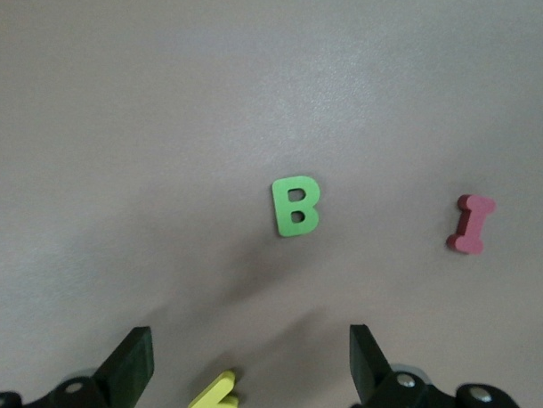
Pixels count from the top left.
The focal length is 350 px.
| viewer distance to the spot at pixel (190, 119) | 0.18 metres |
| distance the yellow letter at (212, 398) to the spot at pixel (334, 109) | 0.17 metres |
| the yellow letter at (212, 398) depth estimate | 0.19 metres |
| the spot at pixel (538, 95) to the spot at pixel (75, 278) straight line | 0.28 metres |
